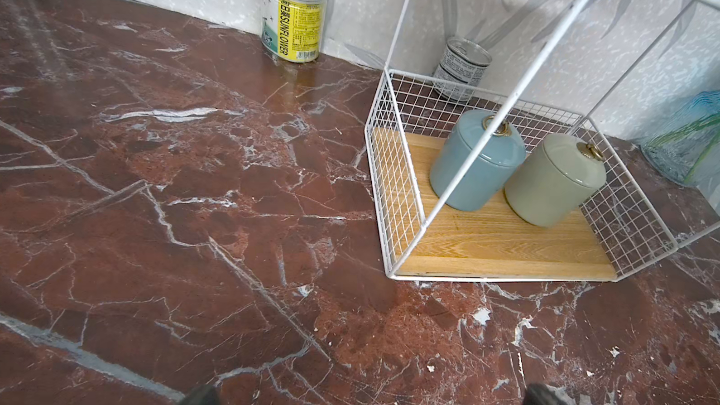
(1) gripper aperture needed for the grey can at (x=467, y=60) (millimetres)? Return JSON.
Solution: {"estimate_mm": 66}
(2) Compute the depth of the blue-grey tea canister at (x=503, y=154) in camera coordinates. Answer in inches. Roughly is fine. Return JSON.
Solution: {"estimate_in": 11}
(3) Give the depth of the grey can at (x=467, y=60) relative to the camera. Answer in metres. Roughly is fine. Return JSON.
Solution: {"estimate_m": 0.45}
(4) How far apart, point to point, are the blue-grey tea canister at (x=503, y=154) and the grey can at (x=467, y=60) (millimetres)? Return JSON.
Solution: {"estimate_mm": 235}
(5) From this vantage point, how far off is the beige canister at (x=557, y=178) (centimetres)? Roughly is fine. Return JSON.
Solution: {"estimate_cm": 31}
